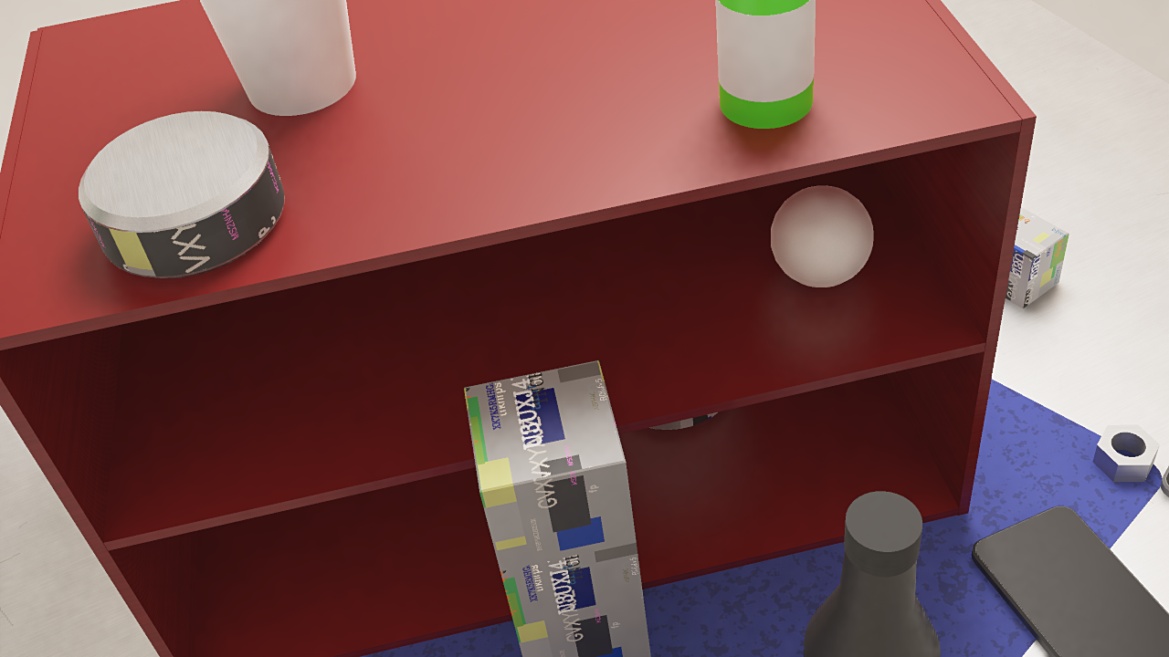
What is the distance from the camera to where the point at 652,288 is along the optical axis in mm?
738

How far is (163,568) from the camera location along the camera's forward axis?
0.74m

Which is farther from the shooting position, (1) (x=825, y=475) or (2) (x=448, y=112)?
(1) (x=825, y=475)

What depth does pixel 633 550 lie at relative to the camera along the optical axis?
0.62 m

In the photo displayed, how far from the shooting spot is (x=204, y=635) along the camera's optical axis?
77.2 cm

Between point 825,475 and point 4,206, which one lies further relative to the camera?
point 825,475

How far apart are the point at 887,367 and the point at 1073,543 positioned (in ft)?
0.60

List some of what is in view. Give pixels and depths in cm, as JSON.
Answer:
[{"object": "can", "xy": [182, 194], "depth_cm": 54.7}, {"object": "box", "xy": [560, 512], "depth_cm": 59.2}]

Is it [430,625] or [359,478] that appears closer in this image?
[359,478]

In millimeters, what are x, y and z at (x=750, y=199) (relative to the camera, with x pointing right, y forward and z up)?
(102, 786, 80)

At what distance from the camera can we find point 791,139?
587 millimetres

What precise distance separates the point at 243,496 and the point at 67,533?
0.26 m

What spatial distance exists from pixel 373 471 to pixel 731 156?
24.6 centimetres

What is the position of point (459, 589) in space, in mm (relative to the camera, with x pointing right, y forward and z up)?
(-76, 777, -159)

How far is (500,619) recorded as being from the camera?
29.98 inches

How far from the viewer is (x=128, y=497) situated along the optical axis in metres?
0.67

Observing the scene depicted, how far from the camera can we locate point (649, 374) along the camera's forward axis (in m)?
0.69

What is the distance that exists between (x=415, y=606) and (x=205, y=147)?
1.074ft
